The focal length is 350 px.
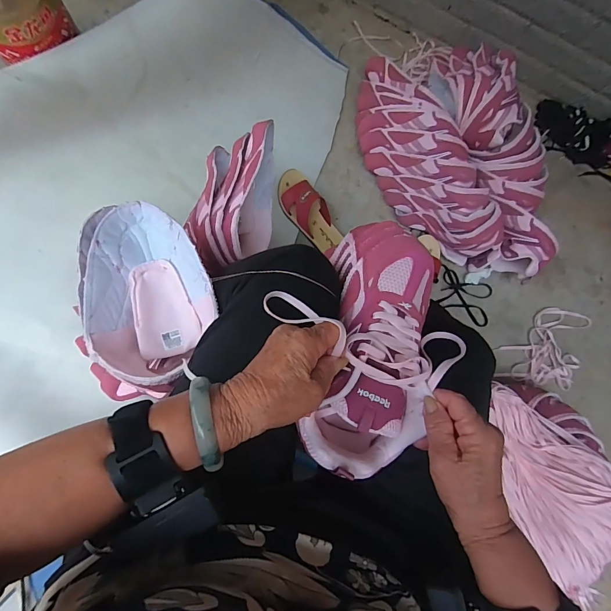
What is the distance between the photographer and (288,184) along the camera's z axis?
0.808 m

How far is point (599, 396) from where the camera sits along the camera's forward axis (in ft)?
2.787

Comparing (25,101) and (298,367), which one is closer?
(298,367)

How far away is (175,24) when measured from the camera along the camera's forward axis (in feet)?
2.199

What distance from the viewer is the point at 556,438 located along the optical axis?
2.136ft

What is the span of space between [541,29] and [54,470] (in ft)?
3.755

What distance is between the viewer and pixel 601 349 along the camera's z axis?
848mm

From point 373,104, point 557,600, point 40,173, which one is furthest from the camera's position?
point 373,104

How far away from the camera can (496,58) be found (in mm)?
749

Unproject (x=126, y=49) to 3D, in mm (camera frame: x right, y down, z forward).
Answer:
(-331, -474, 653)

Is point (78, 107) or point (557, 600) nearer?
point (557, 600)

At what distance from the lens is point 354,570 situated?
0.279 meters

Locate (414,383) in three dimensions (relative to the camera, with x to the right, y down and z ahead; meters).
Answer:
(0.104, 0.074, 0.336)

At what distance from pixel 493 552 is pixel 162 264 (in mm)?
471

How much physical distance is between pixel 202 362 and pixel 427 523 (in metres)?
0.266

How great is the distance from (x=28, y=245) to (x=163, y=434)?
741 mm

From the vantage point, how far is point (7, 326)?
0.707m

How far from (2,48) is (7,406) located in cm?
65.1

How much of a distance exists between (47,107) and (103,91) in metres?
0.102

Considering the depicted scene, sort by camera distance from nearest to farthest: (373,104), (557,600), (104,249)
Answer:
(557,600) → (104,249) → (373,104)

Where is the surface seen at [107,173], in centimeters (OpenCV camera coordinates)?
(-41.8, -27.8, 74.5)

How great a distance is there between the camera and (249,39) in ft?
2.462
